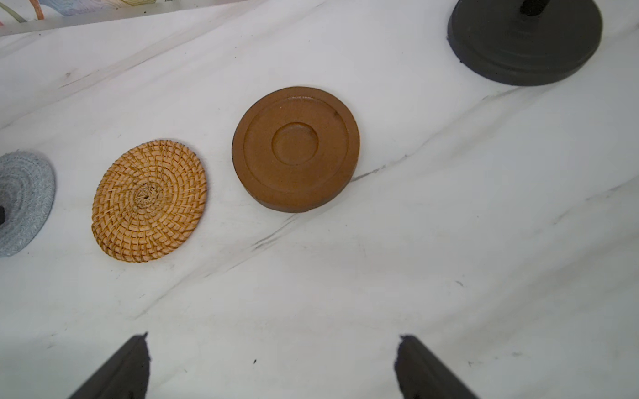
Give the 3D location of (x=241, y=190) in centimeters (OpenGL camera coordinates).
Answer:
(-6.8, 0.8, -25.6)

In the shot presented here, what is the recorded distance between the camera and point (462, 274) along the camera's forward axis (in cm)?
23.0

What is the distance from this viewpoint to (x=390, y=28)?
0.312 metres

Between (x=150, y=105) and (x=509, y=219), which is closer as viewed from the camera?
(x=509, y=219)

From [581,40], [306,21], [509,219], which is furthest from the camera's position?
[306,21]

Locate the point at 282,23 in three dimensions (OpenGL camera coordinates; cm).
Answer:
(-4.1, 17.7, -32.0)

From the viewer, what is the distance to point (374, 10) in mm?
320

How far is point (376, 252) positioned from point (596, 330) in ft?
0.435

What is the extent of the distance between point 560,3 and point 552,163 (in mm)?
134

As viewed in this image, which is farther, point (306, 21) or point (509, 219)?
point (306, 21)

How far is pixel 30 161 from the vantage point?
27.0 cm

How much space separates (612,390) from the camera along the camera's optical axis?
209 mm

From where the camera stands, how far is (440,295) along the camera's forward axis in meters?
0.226

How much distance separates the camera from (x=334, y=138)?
261 mm

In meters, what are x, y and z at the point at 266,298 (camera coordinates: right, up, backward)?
(-0.040, -0.067, -0.225)

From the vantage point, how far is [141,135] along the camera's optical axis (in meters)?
0.277

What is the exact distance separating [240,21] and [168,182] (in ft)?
0.627

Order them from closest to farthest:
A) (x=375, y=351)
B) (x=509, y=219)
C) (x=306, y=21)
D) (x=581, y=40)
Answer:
(x=375, y=351) < (x=509, y=219) < (x=581, y=40) < (x=306, y=21)

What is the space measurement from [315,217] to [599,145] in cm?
21.6

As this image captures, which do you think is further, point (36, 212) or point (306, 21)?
point (306, 21)

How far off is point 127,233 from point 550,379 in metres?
0.305

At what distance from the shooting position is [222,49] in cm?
31.2

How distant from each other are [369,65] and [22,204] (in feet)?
1.157
